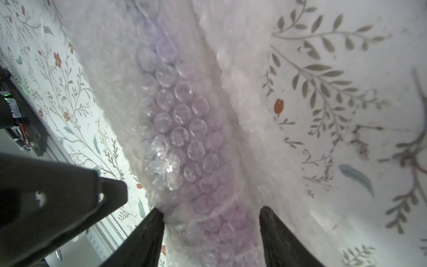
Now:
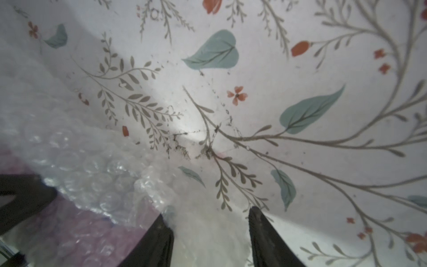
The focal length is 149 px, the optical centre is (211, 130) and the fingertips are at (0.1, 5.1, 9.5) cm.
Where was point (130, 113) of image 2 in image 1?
[298, 86]
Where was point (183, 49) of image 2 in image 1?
out of view
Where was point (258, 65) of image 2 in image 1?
out of view
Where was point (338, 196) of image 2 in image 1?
out of view
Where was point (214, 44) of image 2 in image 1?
out of view
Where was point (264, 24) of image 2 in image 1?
out of view
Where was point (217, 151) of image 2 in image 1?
[424, 161]
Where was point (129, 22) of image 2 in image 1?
out of view
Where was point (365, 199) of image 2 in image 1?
out of view
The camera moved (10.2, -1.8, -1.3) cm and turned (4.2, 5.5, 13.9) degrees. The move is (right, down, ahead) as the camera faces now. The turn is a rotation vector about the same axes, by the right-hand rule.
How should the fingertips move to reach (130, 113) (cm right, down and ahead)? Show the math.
In image 1: (298, 86)
Lens distortion: small
Corrected for the turn = (298, 86) rotated by (-4.2, -5.5, -13.9) degrees = (268, 83)
Shift in x = 268 − 130 = 138 px
Pixels from centre = 268 − 211 = 57 px
Depth = (focal length × move right − pixels from centre × move ahead) / shift = (149 × 10.2 − 57 × (-1.3)) / 138 = (1519.8 − (-74.1)) / 138 = 1593.9 / 138 = 11.6 cm
Right of the camera = (x − centre x) × depth / focal length = (130 − 211) × 11.6 / 149 = -6.3 cm
Down from the camera = (y − centre y) × depth / focal length = (113 − 130) × 11.6 / 149 = -1.3 cm
Offset = (right, down, depth) − fingertips = (-6.3, -1.3, 11.6) − (0.1, 5.1, 9.5) = (-6.4, -6.4, 2.1) cm
Would closing now pinch that exact spot? no
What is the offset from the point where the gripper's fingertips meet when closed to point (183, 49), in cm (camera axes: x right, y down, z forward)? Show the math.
In image 1: out of view, so can't triangulate
Depth ≈ 9.2 cm
Right of the camera ≈ -1.8 cm
Down from the camera ≈ -4.7 cm
Offset = (right, down, depth) − fingertips = (-1.8, -4.7, 9.2) − (0.1, 5.1, 9.5) = (-1.9, -9.8, -0.3) cm
Would closing now pinch that exact spot? no
